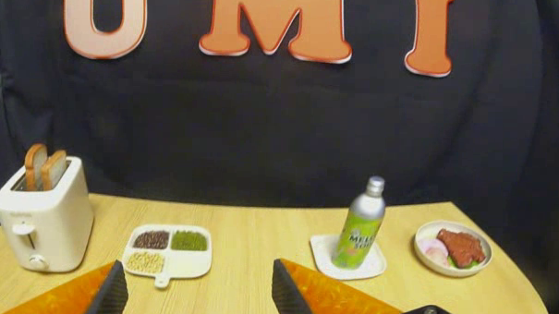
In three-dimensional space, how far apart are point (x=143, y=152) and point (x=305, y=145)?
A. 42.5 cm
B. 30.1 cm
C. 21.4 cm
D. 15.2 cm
A
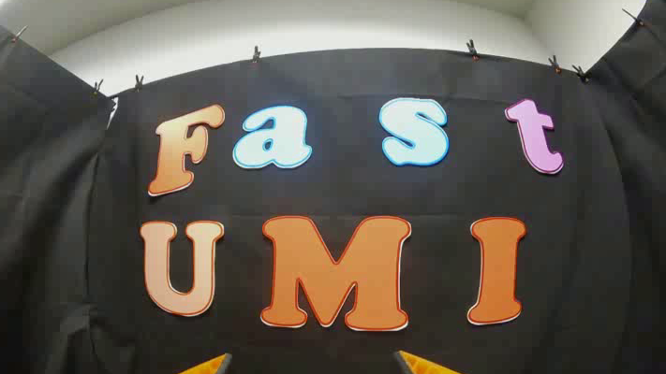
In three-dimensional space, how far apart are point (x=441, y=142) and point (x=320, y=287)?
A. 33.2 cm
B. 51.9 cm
B
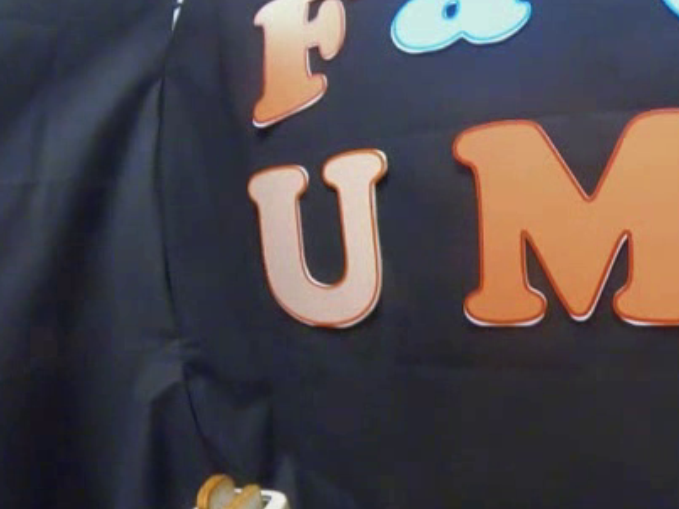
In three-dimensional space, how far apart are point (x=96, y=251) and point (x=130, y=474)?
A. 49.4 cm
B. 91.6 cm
A
